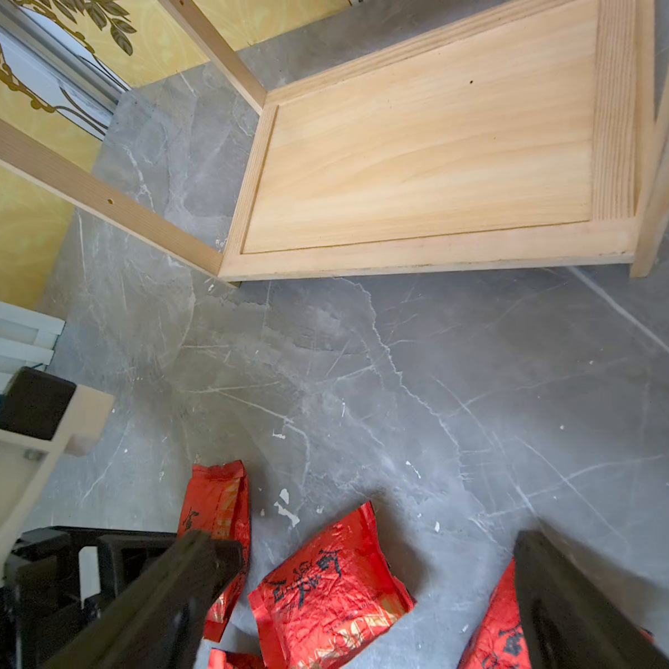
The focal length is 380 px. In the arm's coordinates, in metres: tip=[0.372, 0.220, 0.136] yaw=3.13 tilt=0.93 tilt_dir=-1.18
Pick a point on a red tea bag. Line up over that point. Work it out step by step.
Red tea bag: at (495, 646)
Spot straight below the gripper: (473, 521)
Error right in the picture ~ 0.009 m
Error up in the picture ~ -0.046 m
Picture right, in the arm's axes = (cos(yaw), sin(yaw)) = (cos(3.13), sin(3.13)) = (-1.000, 0.012)
Picture up, in the arm's axes = (-sin(yaw), cos(yaw)) = (-0.012, -1.000)
Move = error right * picture right + error up * picture up = 0.009 * (-1.000, 0.012) + (-0.046) * (-0.012, -1.000) = (-0.008, 0.046) m
New position = tip + move = (0.372, 0.220) + (-0.008, 0.046) = (0.364, 0.266) m
Length of the move = sqrt((-0.008)**2 + 0.046**2) = 0.047 m
Lined up to begin with (within 0.02 m)? 0.047 >= 0.02, so no
